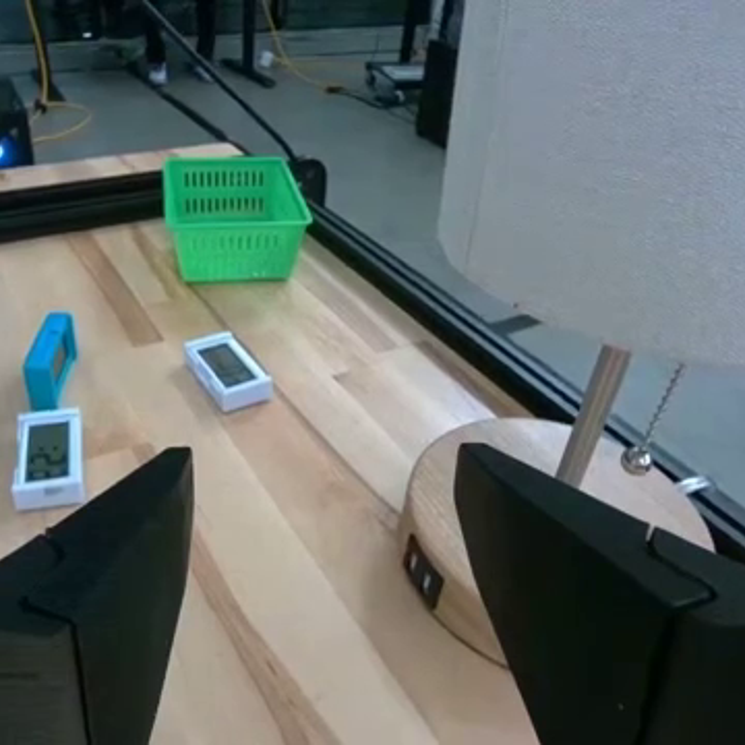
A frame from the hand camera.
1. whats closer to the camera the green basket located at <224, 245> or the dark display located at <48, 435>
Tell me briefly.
the dark display
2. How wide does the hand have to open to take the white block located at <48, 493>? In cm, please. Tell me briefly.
My estimate is 3.4 centimetres.
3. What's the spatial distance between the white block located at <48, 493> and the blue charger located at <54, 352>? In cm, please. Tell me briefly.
I'd say 10.2 centimetres.
